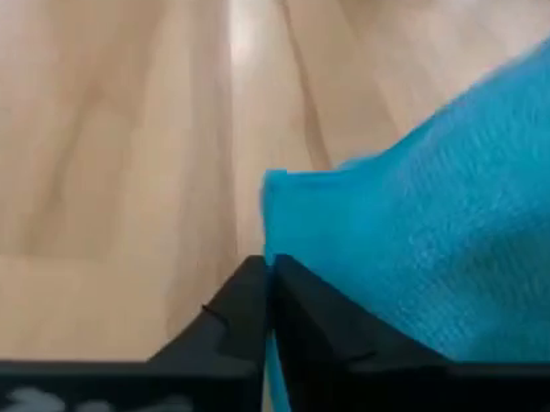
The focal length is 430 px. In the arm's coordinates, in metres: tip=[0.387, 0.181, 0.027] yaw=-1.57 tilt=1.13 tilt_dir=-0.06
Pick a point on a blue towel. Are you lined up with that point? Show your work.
Blue towel: at (471, 230)
Spot straight below the gripper: (238, 343)
Error right in the picture ≈ 0.047 m
Error up in the picture ≈ 0.004 m
Picture right, in the arm's axes = (cos(yaw), sin(yaw)) = (cos(-1.57), sin(-1.57)) = (0.001, -1.000)
Picture up, in the arm's axes = (-sin(yaw), cos(yaw)) = (1.000, 0.001)
Move = error right × picture right + error up × picture up = 0.047 × (0.001, -1.000) + 0.004 × (1.000, 0.001) = (0.004, -0.047) m
Target = tip + move = (0.387, 0.181) + (0.004, -0.047) = (0.391, 0.134) m
Length of the move = √(0.004² + (-0.047)²) = 0.047 m
Lined up (within 0.02 m)? 0.047 ≥ 0.02, so no
